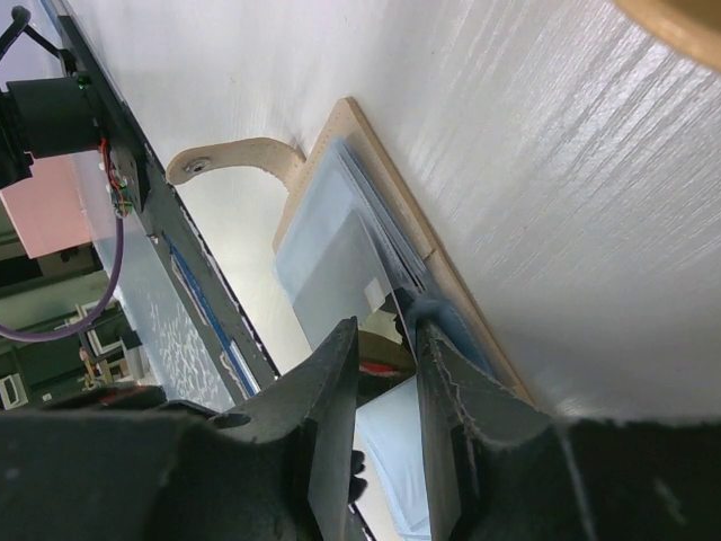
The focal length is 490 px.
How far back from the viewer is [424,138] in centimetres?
13.1

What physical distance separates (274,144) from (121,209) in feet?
1.12

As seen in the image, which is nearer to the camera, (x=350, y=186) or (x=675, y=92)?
(x=675, y=92)

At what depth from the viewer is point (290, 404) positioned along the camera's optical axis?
0.272ft

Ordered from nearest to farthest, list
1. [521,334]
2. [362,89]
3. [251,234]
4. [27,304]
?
[521,334] < [362,89] < [251,234] < [27,304]

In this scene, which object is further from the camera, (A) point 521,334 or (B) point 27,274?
(B) point 27,274

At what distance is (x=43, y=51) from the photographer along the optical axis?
65.5cm

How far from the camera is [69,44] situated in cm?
45.5

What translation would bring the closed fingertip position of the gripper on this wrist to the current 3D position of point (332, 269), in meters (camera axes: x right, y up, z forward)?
(-0.018, 0.017, 0.028)

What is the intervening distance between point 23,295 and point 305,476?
5.93 meters

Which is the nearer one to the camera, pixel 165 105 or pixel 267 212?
pixel 267 212

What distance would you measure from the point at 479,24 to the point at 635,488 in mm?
102

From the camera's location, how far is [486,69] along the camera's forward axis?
108mm

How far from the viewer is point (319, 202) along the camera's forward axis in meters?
0.17

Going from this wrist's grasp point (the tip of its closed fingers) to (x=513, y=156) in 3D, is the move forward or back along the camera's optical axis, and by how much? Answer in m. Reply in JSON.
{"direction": "back", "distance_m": 0.040}

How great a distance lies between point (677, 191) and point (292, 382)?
0.08m

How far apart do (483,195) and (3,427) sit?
10.5 cm

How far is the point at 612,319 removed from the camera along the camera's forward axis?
0.330ft

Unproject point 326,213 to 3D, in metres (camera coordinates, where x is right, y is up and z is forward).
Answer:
(-0.012, 0.020, 0.170)

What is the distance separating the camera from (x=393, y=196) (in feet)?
0.48

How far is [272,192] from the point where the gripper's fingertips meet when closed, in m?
0.10

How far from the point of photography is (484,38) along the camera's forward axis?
0.10 metres

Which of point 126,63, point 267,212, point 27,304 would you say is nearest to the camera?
point 267,212

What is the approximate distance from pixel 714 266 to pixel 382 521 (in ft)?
0.68

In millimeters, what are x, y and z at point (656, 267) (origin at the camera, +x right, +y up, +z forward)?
(57, 1, 89)

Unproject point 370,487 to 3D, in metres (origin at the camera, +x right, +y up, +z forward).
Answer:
(0.005, -0.107, 0.239)

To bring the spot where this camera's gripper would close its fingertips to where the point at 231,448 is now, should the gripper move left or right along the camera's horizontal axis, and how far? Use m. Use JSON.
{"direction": "left", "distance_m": 0.019}
